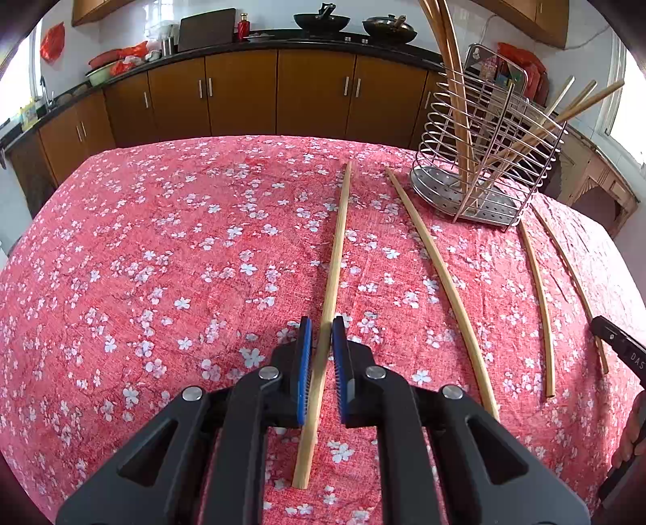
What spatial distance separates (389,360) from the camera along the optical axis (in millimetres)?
120

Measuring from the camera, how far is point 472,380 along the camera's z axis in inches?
4.45

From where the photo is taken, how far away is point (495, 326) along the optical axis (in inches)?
5.38

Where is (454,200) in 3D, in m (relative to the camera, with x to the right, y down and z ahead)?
(0.124, -0.058, 0.205)

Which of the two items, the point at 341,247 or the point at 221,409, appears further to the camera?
the point at 341,247

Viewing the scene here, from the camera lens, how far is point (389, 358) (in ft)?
0.398

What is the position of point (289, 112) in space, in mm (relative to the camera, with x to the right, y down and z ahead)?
(-170, -768, 1105)

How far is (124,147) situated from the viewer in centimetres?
111.5

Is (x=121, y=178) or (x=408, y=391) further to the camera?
(x=121, y=178)

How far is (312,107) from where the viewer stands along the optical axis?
108.8 centimetres

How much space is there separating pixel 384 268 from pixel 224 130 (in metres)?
1.361

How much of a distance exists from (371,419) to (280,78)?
131.1 centimetres

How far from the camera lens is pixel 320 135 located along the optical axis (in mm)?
1219

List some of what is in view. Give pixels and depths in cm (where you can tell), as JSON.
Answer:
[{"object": "wire utensil holder", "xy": [491, 162]}, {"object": "long wooden chopstick", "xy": [337, 259], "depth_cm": 15.7}, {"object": "red floral tablecloth", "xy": [162, 263], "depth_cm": 14.5}]

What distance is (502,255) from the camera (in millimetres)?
183

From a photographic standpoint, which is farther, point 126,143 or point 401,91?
point 126,143

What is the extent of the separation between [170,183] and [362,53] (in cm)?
116.2

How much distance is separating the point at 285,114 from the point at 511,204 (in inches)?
47.32
